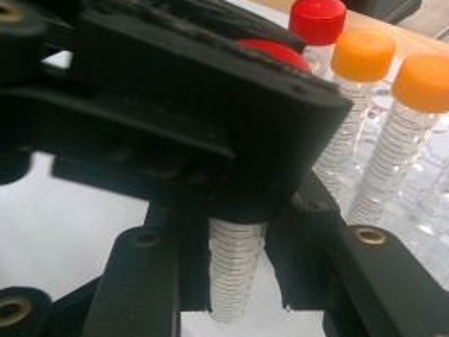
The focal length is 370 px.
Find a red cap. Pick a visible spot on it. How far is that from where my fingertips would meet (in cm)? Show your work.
Where the fingertips would meet: at (238, 214), depth ≈ 11.2 cm
Red cap: at (319, 12), depth ≈ 13.5 cm
Ahead = object depth - fingertip depth = 13.5 - 11.2 = 2.3 cm
Right of the fingertips ≈ 3.2 cm
Down from the fingertips ≈ -7.3 cm
Total distance = √(ahead² + right² + down²) = √(2.3² + 3.2² + (-7.3)²) = 8.3 cm
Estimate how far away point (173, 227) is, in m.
0.08
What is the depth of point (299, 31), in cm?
13.9
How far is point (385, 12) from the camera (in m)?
1.51
